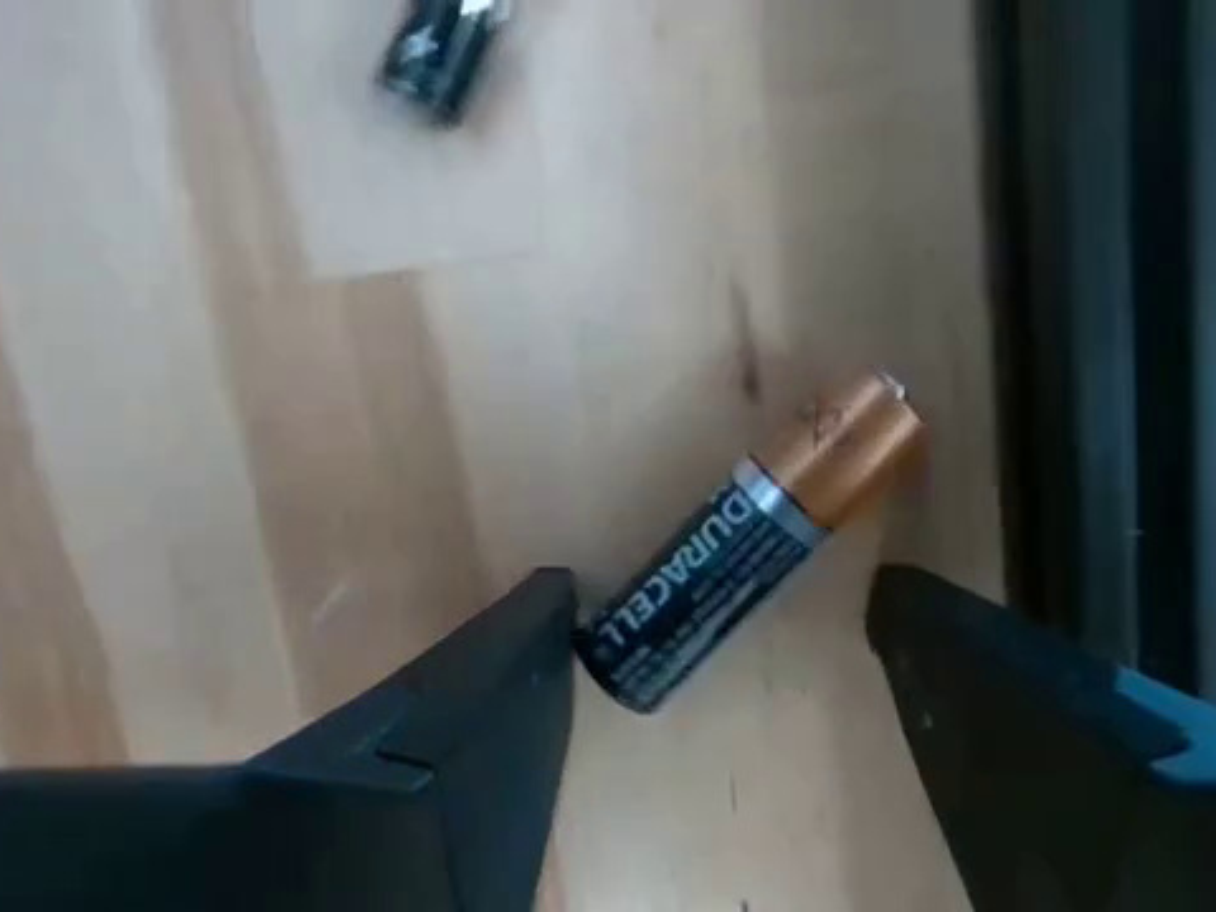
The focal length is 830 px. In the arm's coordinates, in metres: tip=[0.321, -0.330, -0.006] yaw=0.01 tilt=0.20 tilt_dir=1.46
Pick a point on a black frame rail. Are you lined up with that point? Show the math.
Black frame rail: at (1083, 333)
Going straight down, the gripper lands at: (745, 596)
Error right in the picture ~ 0.034 m
Error up in the picture ~ 0.035 m
Picture right, in the arm's axes = (cos(yaw), sin(yaw)) = (cos(0.01), sin(0.01)) = (1.000, 0.010)
Picture up, in the arm's axes = (-sin(yaw), cos(yaw)) = (-0.010, 1.000)
Move = error right * picture right + error up * picture up = 0.034 * (1.000, 0.010) + 0.035 * (-0.010, 1.000) = (0.034, 0.035) m
New position = tip + move = (0.321, -0.330) + (0.034, 0.035) = (0.355, -0.295) m
Length of the move = sqrt(0.034**2 + 0.035**2) = 0.049 m
Lined up (within 0.02 m)? 0.049 >= 0.02, so no
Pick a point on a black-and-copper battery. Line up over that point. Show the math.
Black-and-copper battery: at (741, 543)
Going straight down, the gripper lands at: (745, 596)
Error right in the picture ~ -0.003 m
Error up in the picture ~ 0.011 m
Picture right, in the arm's axes = (cos(yaw), sin(yaw)) = (cos(0.01), sin(0.01)) = (1.000, 0.010)
Picture up, in the arm's axes = (-sin(yaw), cos(yaw)) = (-0.010, 1.000)
Move = error right * picture right + error up * picture up = -0.003 * (1.000, 0.010) + 0.011 * (-0.010, 1.000) = (-0.003, 0.011) m
New position = tip + move = (0.321, -0.330) + (-0.003, 0.011) = (0.318, -0.319) m
Length of the move = sqrt((-0.003)**2 + 0.011**2) = 0.011 m
Already lined up (within 0.02 m)? 0.011 < 0.02, so yes
